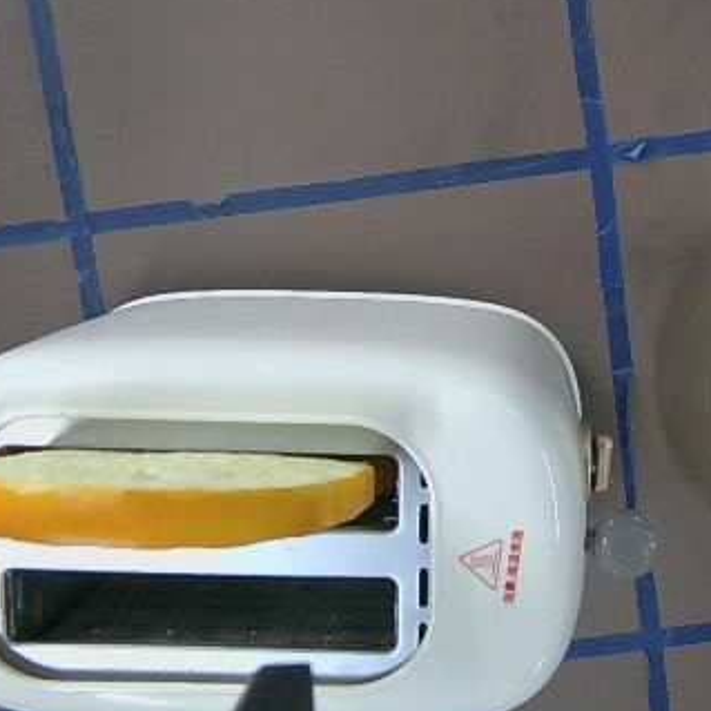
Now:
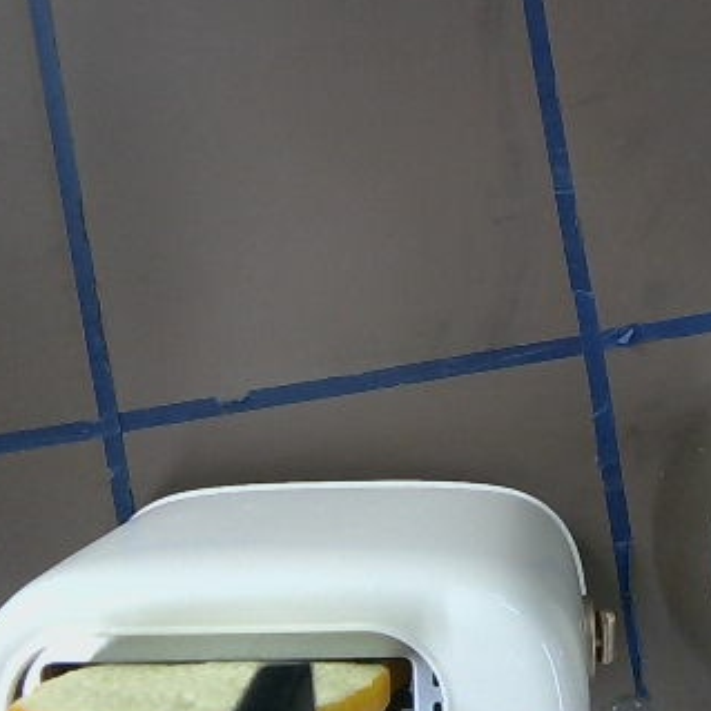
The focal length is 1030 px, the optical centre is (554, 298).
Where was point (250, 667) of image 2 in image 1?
[224, 457]
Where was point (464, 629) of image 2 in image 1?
[456, 426]
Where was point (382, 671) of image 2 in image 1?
[366, 468]
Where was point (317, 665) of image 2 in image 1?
[295, 459]
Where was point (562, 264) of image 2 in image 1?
[571, 68]
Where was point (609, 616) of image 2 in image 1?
[606, 442]
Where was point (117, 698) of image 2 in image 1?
[73, 469]
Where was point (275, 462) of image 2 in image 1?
[256, 272]
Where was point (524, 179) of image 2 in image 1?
out of view
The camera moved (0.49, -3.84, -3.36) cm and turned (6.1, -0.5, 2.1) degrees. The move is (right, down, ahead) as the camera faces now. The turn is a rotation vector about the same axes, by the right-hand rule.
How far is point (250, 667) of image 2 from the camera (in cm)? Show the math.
Match in image 1: (224, 457)
Lens distortion: small
Corrected for the turn = (224, 457) rotated by (-6.1, 0.5, -2.1) degrees = (235, 583)
Parallax in y = 583 − 667 = -84 px
Pixels from centre = 583 − 298 = 285 px
Depth = (focal length × move down − pixels from centre × move ahead) / parallax = (1030 × (-3.84) − 285 × (-3.36)) / (-84) = (-3955.2 − (-957.6)) / (-84) = -2997.6 / (-84) = 35.7 cm
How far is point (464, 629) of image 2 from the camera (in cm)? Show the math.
Match in image 1: (456, 426)
Lens distortion: small
Corrected for the turn = (456, 426) rotated by (-6.1, 0.5, -2.1) degrees = (470, 543)
Parallax in y = 543 − 629 = -86 px
Pixels from centre = 543 − 298 = 245 px
Depth = (focal length × move down − pixels from centre × move ahead) / parallax = (1030 × (-3.84) − 245 × (-3.36)) / (-86) = (-3955.2 − (-823.2)) / (-86) = -3132 / (-86) = 36.4 cm
